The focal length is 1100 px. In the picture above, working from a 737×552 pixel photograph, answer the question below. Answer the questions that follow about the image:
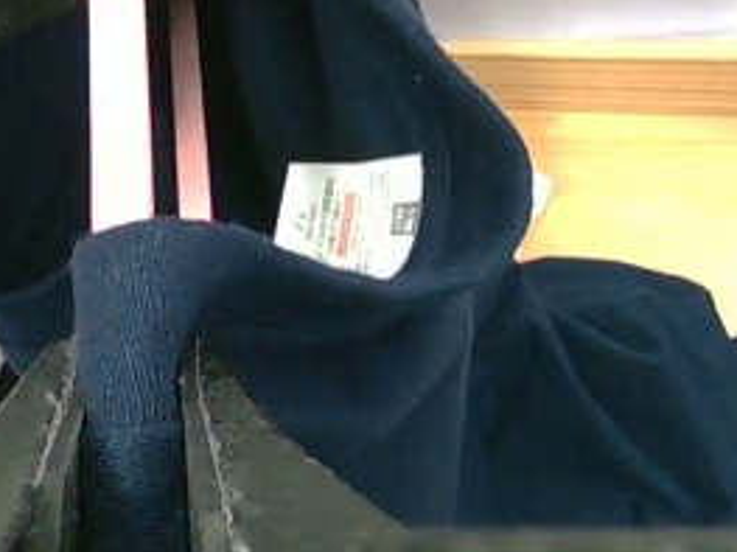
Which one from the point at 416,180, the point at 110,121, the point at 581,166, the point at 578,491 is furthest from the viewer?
the point at 581,166

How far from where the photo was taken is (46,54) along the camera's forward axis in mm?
189

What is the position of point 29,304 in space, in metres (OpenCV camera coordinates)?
(-0.064, 0.005, 0.201)

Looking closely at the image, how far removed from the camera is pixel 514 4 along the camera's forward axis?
800 millimetres

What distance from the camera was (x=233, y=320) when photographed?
14.1 cm

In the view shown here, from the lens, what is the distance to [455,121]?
0.199m

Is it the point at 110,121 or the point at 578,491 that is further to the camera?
the point at 578,491

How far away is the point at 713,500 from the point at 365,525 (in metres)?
0.459

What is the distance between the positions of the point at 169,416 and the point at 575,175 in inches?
24.33

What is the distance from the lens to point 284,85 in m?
0.208

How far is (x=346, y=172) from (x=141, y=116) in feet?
0.290

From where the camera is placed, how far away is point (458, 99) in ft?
0.634

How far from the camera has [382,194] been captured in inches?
8.30

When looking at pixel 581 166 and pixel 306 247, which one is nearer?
pixel 306 247

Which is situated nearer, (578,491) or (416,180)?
(416,180)

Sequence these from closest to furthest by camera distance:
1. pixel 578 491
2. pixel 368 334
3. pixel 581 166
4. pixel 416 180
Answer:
pixel 368 334 < pixel 416 180 < pixel 578 491 < pixel 581 166

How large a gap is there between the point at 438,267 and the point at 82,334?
9.3cm

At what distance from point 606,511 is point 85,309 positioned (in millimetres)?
426

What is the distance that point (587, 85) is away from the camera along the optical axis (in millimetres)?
725

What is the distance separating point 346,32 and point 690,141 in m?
0.550

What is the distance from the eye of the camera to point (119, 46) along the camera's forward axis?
0.132 meters

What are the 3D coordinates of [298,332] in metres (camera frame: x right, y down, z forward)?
(-0.010, 0.008, 0.160)

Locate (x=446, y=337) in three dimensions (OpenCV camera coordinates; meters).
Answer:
(0.012, 0.010, 0.192)
